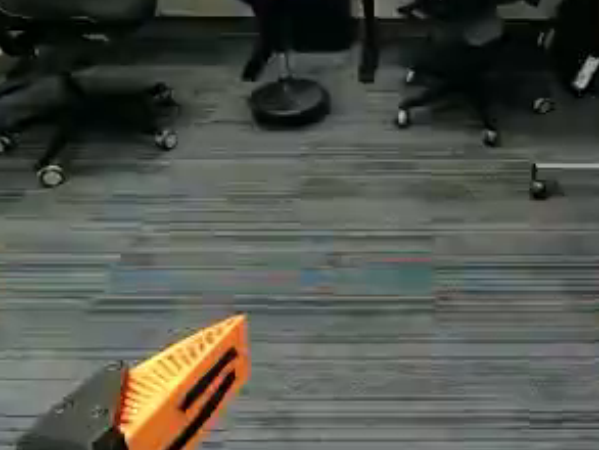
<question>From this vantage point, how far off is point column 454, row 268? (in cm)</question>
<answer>132.6 centimetres or so.</answer>
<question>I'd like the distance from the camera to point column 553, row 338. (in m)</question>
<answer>Roughly 1.102 metres from the viewpoint.</answer>
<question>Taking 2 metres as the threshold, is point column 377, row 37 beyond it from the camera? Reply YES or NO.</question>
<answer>YES</answer>
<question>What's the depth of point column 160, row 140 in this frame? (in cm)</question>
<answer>About 198.1 centimetres from the camera.</answer>
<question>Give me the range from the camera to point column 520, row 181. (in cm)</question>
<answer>Roughly 158.2 centimetres.</answer>
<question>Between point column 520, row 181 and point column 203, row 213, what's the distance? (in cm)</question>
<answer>Looks like 106.3 centimetres.</answer>
